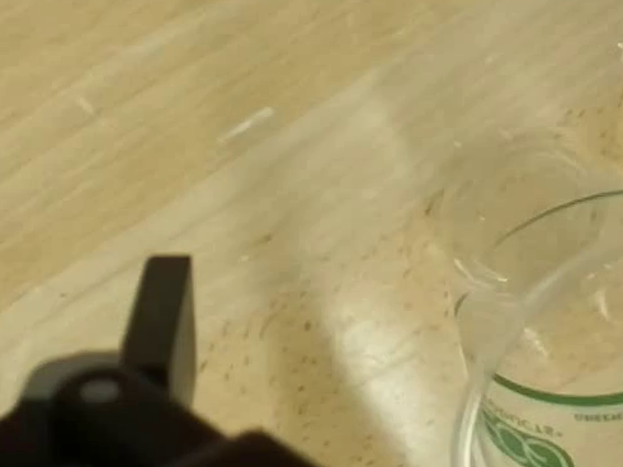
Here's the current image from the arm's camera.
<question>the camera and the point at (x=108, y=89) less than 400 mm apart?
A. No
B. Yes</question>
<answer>B</answer>
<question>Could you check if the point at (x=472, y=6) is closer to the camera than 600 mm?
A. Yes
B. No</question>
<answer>A</answer>
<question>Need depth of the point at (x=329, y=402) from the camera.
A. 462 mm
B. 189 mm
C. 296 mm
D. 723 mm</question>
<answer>C</answer>
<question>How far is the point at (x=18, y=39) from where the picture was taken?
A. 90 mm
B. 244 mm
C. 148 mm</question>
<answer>B</answer>
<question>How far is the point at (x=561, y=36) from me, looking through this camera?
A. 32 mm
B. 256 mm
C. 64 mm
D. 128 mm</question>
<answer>B</answer>
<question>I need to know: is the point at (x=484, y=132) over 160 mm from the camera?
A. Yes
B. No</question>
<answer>A</answer>
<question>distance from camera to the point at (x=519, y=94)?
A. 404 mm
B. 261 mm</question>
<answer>B</answer>
